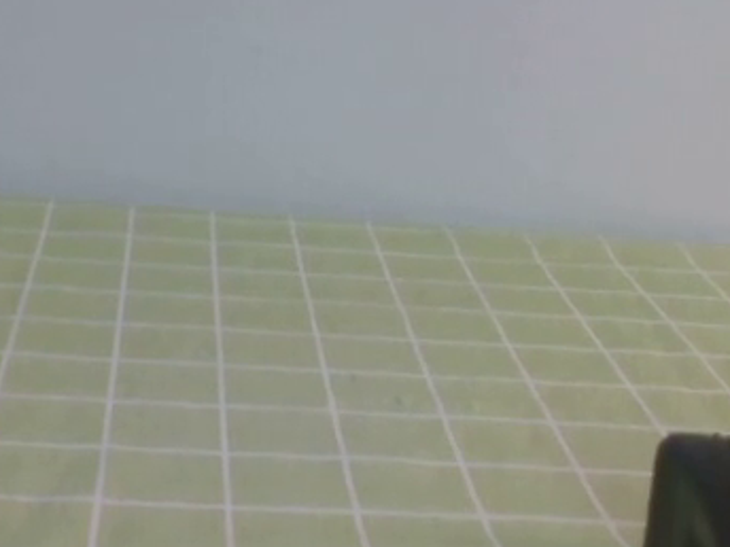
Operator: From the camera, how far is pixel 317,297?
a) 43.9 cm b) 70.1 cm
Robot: b) 70.1 cm
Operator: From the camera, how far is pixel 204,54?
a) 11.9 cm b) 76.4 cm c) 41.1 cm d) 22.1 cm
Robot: b) 76.4 cm
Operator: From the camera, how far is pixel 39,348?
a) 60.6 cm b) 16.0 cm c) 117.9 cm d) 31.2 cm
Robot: a) 60.6 cm
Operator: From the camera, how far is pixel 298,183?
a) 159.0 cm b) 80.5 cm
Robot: b) 80.5 cm
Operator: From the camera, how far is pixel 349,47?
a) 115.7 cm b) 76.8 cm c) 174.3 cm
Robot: b) 76.8 cm
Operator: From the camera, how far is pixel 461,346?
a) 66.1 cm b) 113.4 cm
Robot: a) 66.1 cm
